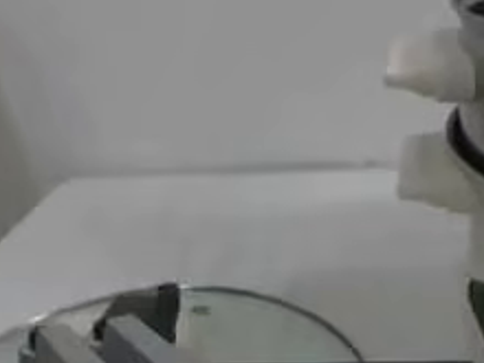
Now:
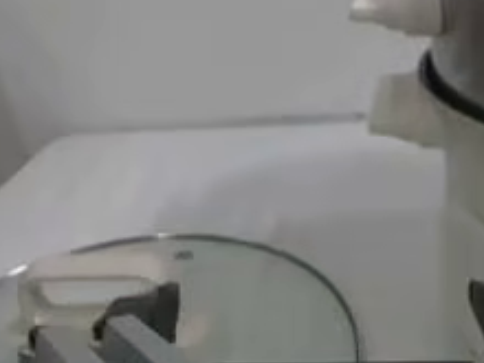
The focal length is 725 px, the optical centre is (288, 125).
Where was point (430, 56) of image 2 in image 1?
[458, 117]
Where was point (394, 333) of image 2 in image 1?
out of view
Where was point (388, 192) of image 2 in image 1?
[404, 245]
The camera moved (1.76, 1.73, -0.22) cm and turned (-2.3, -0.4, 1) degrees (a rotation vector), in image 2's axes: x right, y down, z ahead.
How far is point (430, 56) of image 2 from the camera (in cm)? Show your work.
Same point in image 1: (458, 117)
Lens distortion: small
Corrected for the turn = (458, 117) rotated by (2.3, 0.4, -1) degrees = (463, 85)
Disparity in x = 463 - 430 = 33 px
Pixels from centre = 463 - 288 = 175 px
Depth = (focal length * move right - pixels from centre * move ahead) / disparity = (725 * 1.76 - 175 * (-0.22)) / 33 = (1276 - (-38.5)) / 33 = 1314.5 / 33 = 39.8 cm
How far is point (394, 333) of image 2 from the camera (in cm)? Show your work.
Same point in image 1: out of view, so can't triangulate
Depth by eye ~ 42.1 cm
